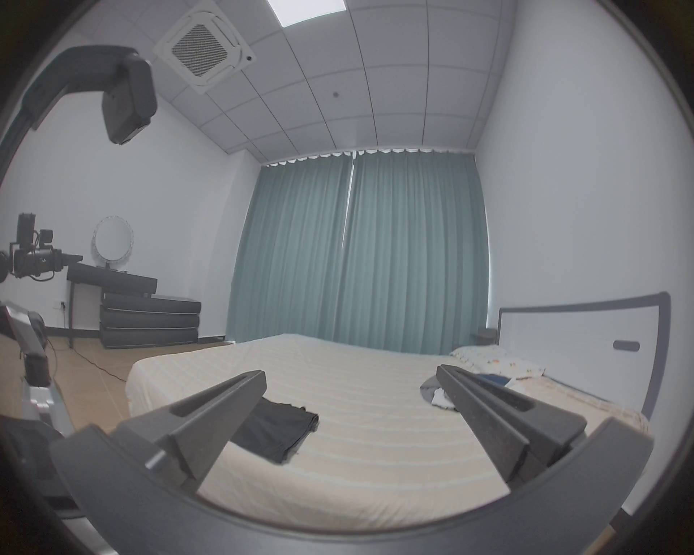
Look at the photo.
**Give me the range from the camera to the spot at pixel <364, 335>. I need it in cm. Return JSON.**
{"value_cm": 194.6}

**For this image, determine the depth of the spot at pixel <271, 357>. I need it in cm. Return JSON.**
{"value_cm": 102.1}

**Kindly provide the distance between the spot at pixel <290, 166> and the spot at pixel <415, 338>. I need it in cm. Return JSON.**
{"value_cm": 295.4}

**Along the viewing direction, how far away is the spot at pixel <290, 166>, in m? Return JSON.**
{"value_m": 2.595}

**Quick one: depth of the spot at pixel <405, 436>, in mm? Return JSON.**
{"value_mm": 436}

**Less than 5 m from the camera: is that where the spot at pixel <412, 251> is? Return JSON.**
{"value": true}

